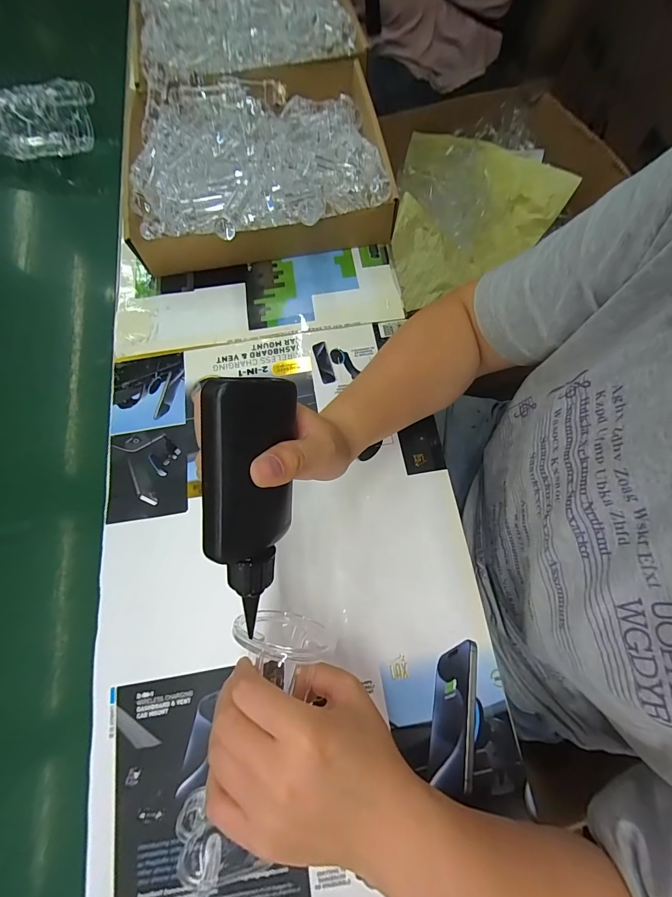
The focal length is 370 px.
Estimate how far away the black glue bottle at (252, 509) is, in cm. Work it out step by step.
Edge pixels: (249, 377), (249, 638)
Real size ≈ 13.3 cm
Size in the image = 638 - 377 = 261 px
Depth = focal length × real size / size in the image = 370 × 13.3 / 261 = 18.9 cm
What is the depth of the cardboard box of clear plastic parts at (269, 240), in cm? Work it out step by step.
Edge pixels: (122, 187), (387, 150)
Real size ≈ 33.8 cm
Size in the image = √((387 - 122)² + (187 - 150)²) = 268 px
Depth = focal length × real size / size in the image = 370 × 33.8 / 268 = 46.7 cm
